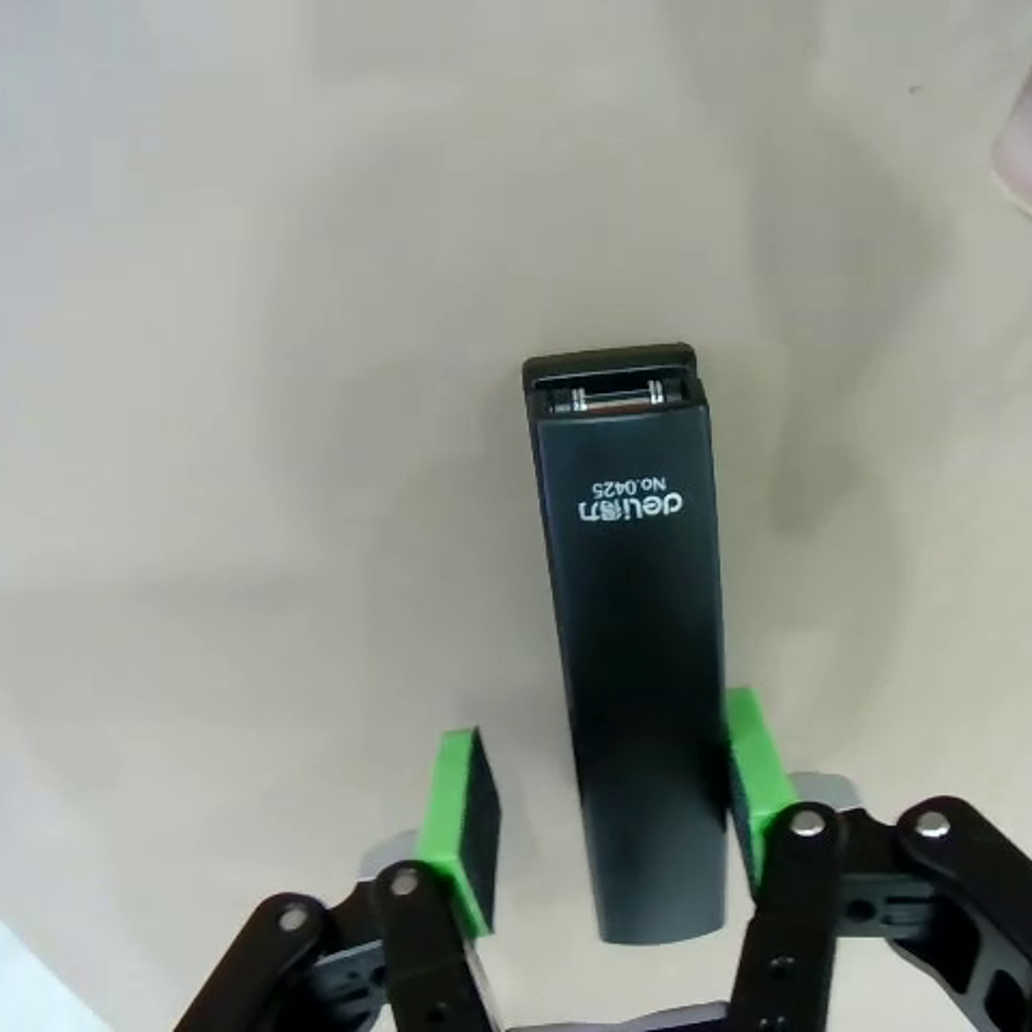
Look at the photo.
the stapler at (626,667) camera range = 13 centimeters
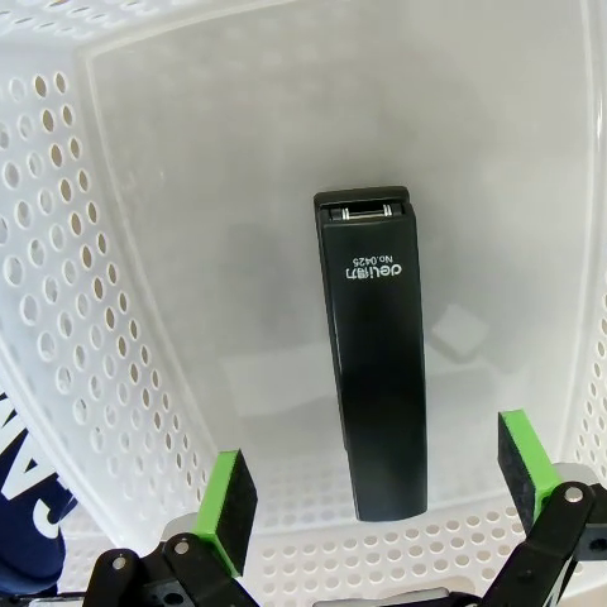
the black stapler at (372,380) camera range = 14 centimeters
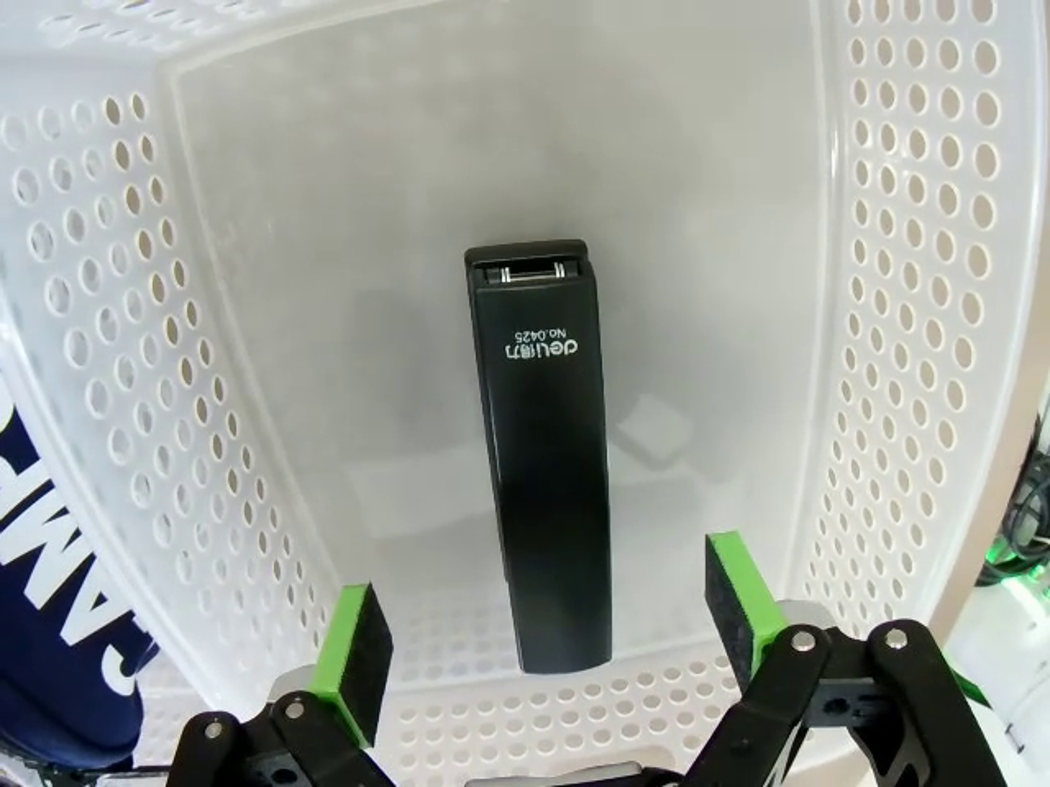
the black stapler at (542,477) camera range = 14 centimeters
